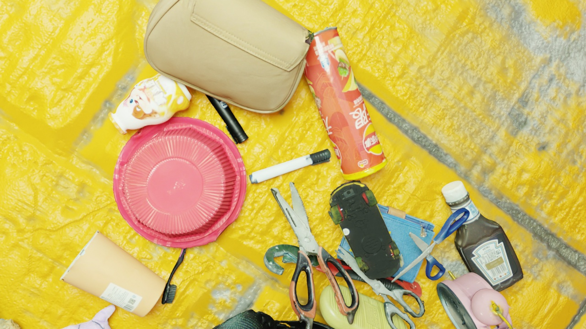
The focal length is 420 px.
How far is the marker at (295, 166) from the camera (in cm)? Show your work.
Edge pixels: (250, 178), (330, 154)
Actual size parallel to the image plane ≈ 13.0 cm
Apparent size = sqrt((330 - 250)^2 + (178 - 154)^2) = 84 px
Depth = focal length * actual size / apparent size = 420 * 13.0 / 84 = 65.0 cm
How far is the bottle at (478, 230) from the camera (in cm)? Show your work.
Edge pixels: (449, 182), (505, 288)
Actual size parallel to the image plane ≈ 19.9 cm
Apparent size = sqrt((505 - 449)^2 + (288 - 182)^2) = 120 px
Depth = focal length * actual size / apparent size = 420 * 19.9 / 120 = 69.7 cm
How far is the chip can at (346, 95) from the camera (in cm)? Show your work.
Edge pixels: (315, 32), (370, 175)
Actual size parallel to the image plane ≈ 22.6 cm
Apparent size = sqrt((370 - 315)^2 + (175 - 32)^2) = 153 px
Depth = focal length * actual size / apparent size = 420 * 22.6 / 153 = 62.0 cm
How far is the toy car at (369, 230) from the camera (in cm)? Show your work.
Edge pixels: (341, 184), (387, 277)
Actual size parallel to the image plane ≈ 15.5 cm
Apparent size = sqrt((387 - 341)^2 + (277 - 184)^2) = 104 px
Depth = focal length * actual size / apparent size = 420 * 15.5 / 104 = 62.6 cm
